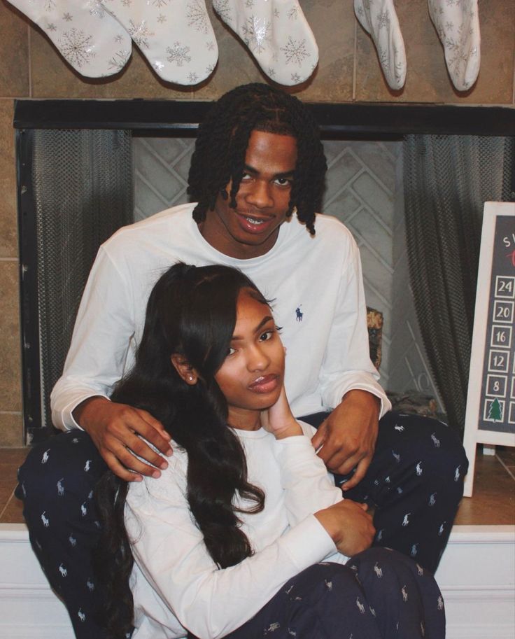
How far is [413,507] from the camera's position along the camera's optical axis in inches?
55.4

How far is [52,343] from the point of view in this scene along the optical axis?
206cm

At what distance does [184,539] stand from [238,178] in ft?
1.91

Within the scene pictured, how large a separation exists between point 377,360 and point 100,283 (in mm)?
1030

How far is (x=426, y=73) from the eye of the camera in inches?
77.3

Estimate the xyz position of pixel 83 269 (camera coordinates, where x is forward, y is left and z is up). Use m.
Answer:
(2.03, 0.42, 0.12)

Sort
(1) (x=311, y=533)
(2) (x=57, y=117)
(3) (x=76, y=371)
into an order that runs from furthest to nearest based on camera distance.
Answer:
1. (2) (x=57, y=117)
2. (3) (x=76, y=371)
3. (1) (x=311, y=533)

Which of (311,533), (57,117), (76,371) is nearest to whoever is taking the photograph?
(311,533)

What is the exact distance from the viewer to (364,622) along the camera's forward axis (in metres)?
1.06

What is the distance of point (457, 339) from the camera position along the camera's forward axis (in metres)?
2.09

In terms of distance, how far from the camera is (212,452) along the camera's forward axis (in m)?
1.25

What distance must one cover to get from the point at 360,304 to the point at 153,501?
0.58m

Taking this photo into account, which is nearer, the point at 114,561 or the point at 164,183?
the point at 114,561

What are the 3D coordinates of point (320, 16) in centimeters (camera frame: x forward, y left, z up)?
(192, -14, 69)

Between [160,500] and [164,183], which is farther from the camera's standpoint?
[164,183]

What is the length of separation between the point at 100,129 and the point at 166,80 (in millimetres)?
235

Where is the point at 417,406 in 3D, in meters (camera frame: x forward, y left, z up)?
(2.24, -0.42, -0.23)

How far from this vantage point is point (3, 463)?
206 cm

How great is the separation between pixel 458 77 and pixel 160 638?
132 centimetres

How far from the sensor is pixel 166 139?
224 centimetres

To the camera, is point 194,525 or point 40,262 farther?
point 40,262

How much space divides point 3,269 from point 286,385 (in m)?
0.86

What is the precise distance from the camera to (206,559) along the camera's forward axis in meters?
1.14
